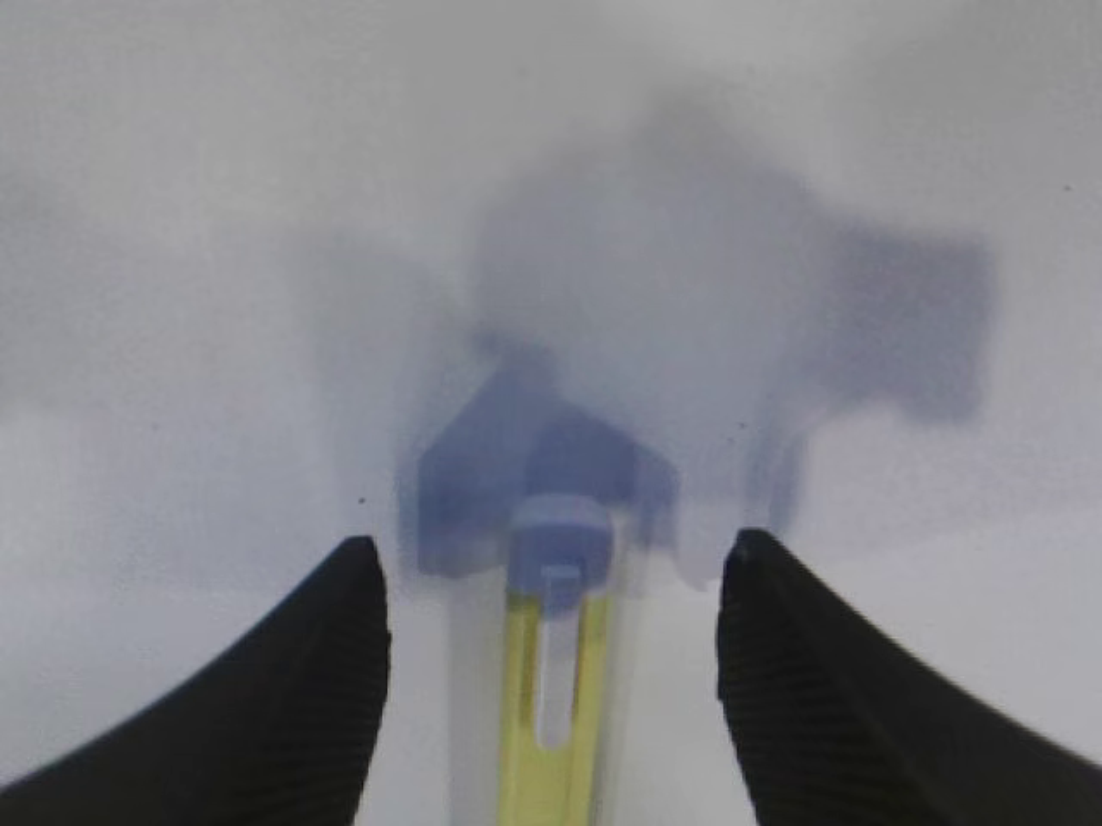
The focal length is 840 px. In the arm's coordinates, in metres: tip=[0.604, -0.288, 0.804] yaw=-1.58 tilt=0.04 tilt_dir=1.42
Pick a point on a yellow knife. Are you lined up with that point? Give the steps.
Yellow knife: at (562, 706)
Spot straight below the gripper: (545, 557)
Gap right in the picture ≈ 0.003 m
Gap up in the picture ≈ -0.022 m
Picture right, in the arm's axes = (cos(yaw), sin(yaw)) = (cos(-1.58), sin(-1.58)) = (-0.009, -1.000)
Picture up, in the arm's axes = (-sin(yaw), cos(yaw)) = (1.000, -0.009)
Move = gap right × picture right + gap up × picture up = 0.003 × (-0.009, -1.000) + (-0.022) × (1.000, -0.009) = (-0.022, -0.003) m
Target = tip + move = (0.604, -0.288) + (-0.022, -0.003) = (0.582, -0.291) m
Distance to move = √((-0.022)² + (-0.003)²) = 0.022 m
Lined up (within 0.02 m)? 0.022 ≥ 0.02, so no
